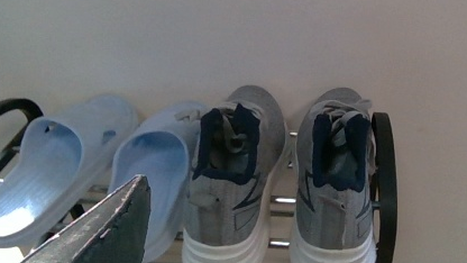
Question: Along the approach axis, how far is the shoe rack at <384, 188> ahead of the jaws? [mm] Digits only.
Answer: 260

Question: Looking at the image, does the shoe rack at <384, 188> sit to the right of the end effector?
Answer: Yes

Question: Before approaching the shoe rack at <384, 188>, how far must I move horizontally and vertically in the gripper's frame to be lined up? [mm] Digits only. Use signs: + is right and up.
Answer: [75, -235]

